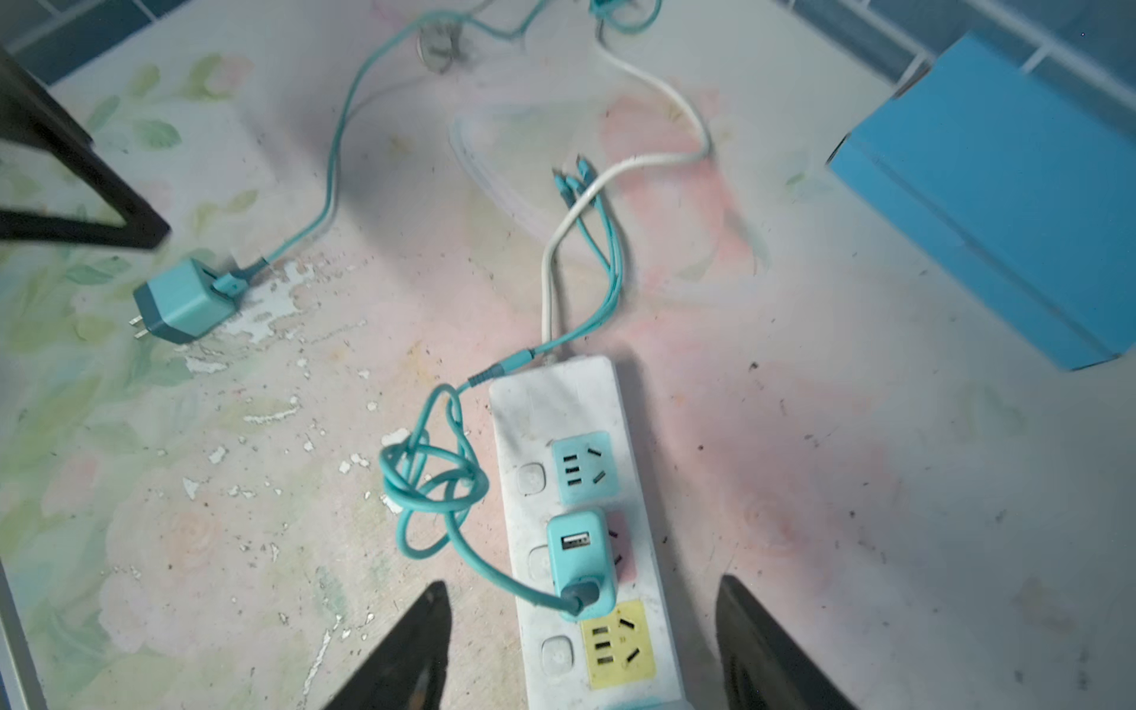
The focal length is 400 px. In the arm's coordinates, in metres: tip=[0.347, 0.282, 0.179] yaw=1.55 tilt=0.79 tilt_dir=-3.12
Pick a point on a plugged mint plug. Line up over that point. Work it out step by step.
Plugged mint plug: at (581, 562)
Where the gripper would land: (584, 559)
Error right in the picture ≈ -0.001 m
Error up in the picture ≈ -0.001 m
Picture right, in the arm's axes = (cos(yaw), sin(yaw)) = (cos(1.55), sin(1.55)) = (0.021, 1.000)
Picture up, in the arm's axes = (-sin(yaw), cos(yaw)) = (-1.000, 0.021)
Move = error right × picture right + error up × picture up = -0.001 × (0.021, 1.000) + (-0.001) × (-1.000, 0.021) = (0.001, -0.001) m
Target = tip + move = (0.347, 0.282) + (0.001, -0.001) = (0.348, 0.281) m
Length of the move = √(0.001² + (-0.001)²) = 0.001 m
Lined up before moving (within 0.02 m)? 0.001 < 0.02, so yes
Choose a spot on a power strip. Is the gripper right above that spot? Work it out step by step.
Power strip: at (534, 406)
Where the gripper would land: (584, 559)
Error right in the picture ≈ -0.031 m
Error up in the picture ≈ 0.074 m
Picture right, in the arm's axes = (cos(yaw), sin(yaw)) = (cos(1.55), sin(1.55)) = (0.021, 1.000)
Picture up, in the arm's axes = (-sin(yaw), cos(yaw)) = (-1.000, 0.021)
Move = error right × picture right + error up × picture up = -0.031 × (0.021, 1.000) + 0.074 × (-1.000, 0.021) = (-0.075, -0.029) m
Target = tip + move = (0.347, 0.282) + (-0.075, -0.029) = (0.272, 0.253) m
Length of the move = √((-0.075)² + (-0.029)²) = 0.080 m
Lined up (within 0.02 m)? 0.080 ≥ 0.02, so no
